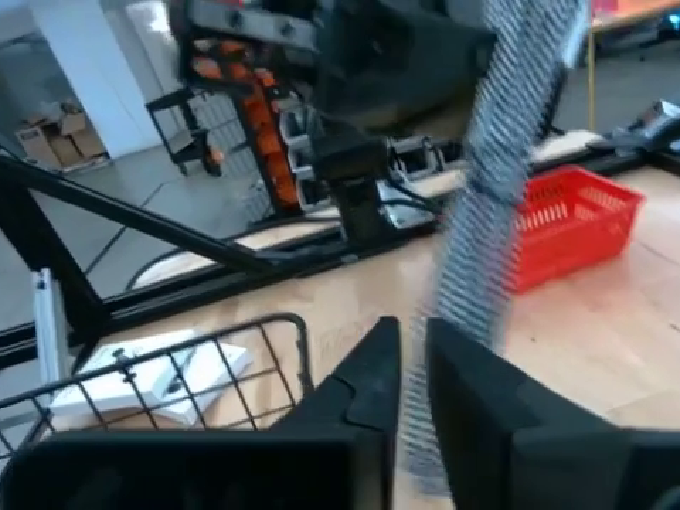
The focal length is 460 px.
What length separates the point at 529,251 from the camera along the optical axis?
0.391 metres

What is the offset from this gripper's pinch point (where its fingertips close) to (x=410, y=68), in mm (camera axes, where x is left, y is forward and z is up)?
(-7, 48, 83)

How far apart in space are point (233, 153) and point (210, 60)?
2.549 m

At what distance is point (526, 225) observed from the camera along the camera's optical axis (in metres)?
0.490

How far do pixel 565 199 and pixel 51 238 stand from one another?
1.872 ft

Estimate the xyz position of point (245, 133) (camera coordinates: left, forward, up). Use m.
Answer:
(0.494, 2.461, 0.641)

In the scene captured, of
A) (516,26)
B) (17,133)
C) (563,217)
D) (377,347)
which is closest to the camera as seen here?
(377,347)

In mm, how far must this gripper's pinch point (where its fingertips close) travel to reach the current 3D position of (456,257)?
31

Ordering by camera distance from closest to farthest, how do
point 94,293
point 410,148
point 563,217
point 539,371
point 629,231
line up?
point 539,371 < point 629,231 < point 563,217 < point 94,293 < point 410,148

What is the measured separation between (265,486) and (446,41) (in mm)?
140

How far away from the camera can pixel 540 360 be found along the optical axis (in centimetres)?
33.9

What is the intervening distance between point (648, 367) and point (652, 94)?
11.151 ft

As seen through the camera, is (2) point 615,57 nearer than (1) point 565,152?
No

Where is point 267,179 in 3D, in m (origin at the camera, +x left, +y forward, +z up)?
(0.396, 2.550, 0.416)

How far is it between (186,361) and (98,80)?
5.202 metres

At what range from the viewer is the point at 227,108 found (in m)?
2.467

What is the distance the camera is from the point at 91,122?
4914 mm

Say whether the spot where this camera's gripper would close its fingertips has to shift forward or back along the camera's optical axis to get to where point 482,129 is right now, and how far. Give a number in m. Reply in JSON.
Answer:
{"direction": "forward", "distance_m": 0.019}

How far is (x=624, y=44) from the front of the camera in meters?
4.031

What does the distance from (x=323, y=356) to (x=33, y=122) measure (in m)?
5.649

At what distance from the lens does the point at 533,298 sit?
40.3cm

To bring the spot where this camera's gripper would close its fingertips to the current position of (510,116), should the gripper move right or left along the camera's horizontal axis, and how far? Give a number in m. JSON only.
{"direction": "right", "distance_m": 0.031}

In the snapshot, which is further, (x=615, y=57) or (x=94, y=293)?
(x=615, y=57)

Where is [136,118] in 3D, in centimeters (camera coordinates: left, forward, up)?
(212.6, 492.8, 143.6)

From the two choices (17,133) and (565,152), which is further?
(17,133)

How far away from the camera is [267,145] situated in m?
2.468

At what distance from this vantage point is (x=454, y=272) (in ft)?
0.417
